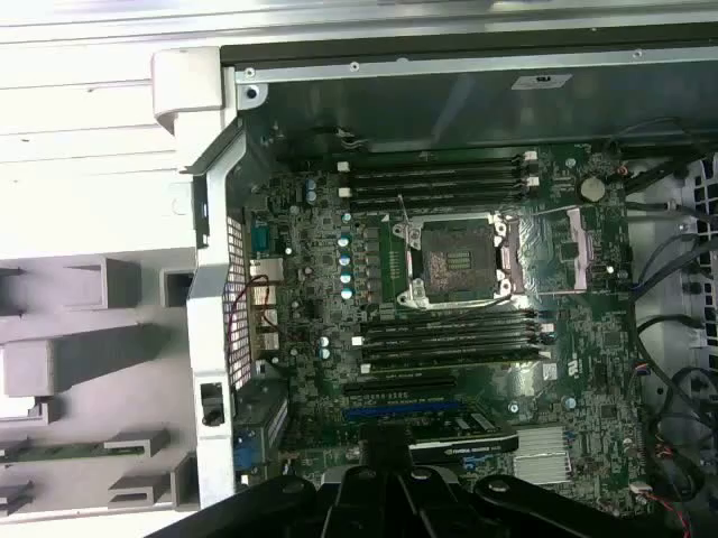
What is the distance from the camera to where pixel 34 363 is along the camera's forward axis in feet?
0.739

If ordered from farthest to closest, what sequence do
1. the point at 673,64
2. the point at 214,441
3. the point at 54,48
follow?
the point at 54,48 → the point at 673,64 → the point at 214,441

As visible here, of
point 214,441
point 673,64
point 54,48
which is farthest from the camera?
point 54,48

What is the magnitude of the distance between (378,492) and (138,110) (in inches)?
15.14

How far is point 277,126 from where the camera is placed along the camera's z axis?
28.8cm

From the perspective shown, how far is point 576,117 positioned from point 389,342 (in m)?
0.215

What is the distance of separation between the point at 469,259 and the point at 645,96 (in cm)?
15.9

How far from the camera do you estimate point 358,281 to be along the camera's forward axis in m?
0.359

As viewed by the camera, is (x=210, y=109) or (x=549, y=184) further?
(x=549, y=184)

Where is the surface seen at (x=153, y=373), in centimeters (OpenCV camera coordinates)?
(-16.9, 8.2, 36.2)

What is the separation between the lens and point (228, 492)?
0.661ft

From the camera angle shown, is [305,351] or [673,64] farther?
[305,351]

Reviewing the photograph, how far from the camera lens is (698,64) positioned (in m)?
0.232

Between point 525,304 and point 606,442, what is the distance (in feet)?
0.428

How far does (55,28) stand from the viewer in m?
0.377

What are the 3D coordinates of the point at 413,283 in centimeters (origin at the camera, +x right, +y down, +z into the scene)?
(4.4, 0.7, 35.7)

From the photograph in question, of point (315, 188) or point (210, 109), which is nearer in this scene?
point (210, 109)

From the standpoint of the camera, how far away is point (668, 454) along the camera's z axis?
13.87 inches

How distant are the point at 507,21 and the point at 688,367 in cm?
33.0

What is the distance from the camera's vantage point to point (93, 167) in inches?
14.71

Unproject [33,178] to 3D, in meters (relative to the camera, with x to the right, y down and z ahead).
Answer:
(-0.277, -0.081, 0.372)

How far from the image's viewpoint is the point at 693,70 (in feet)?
0.785

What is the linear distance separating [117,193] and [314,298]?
19.1cm
